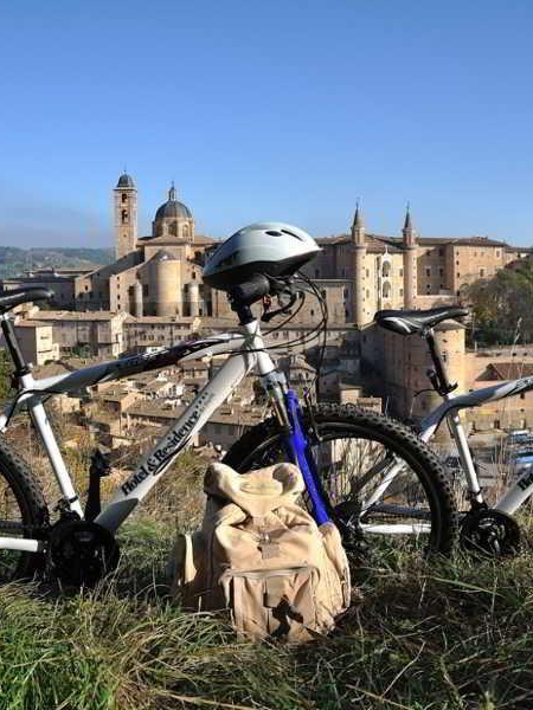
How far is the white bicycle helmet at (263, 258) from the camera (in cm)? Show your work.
Endpoints: (202, 275), (320, 246)
Actual size ≈ 32.5 cm
Apparent size = √((320 - 202)² + (275 - 246)²) = 122 px
Focal length ≈ 760 px
Distance from the camera = focal length × actual size / apparent size = 760 × 32.5 / 122 = 202.5 cm
